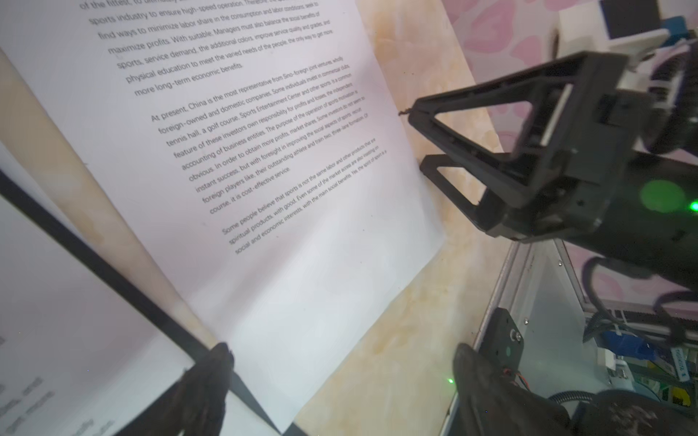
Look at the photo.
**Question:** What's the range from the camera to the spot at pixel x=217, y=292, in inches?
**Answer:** Roughly 5 inches from the viewpoint.

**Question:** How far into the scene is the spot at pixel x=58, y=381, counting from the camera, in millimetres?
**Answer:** Looks like 100 millimetres.

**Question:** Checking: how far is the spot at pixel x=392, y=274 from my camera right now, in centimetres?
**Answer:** Somewhere near 21 centimetres.

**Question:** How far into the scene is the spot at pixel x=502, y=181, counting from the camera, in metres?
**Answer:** 0.12 metres from the camera.

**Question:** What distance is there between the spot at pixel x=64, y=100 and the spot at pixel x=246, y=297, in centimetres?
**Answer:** roughly 12 centimetres

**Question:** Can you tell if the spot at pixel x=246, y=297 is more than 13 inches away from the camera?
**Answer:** no

